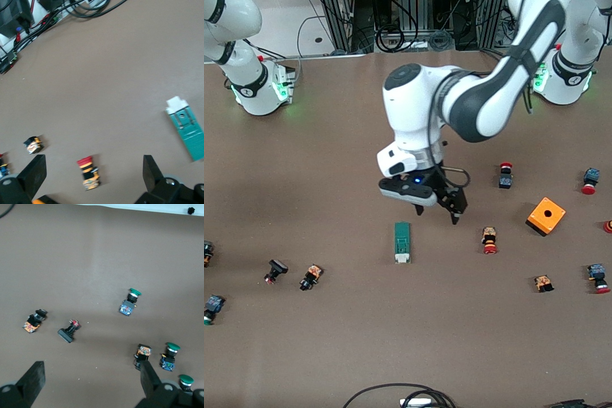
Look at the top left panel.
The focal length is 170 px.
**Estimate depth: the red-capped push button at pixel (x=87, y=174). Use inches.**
15.7 in

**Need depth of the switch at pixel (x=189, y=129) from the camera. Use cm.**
32.2 cm

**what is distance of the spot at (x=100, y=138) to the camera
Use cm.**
42.7 cm

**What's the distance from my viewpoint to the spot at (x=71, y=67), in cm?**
49.2 cm

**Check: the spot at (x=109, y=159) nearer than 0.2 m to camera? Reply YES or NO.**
NO

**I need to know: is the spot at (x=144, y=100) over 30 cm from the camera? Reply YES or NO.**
YES

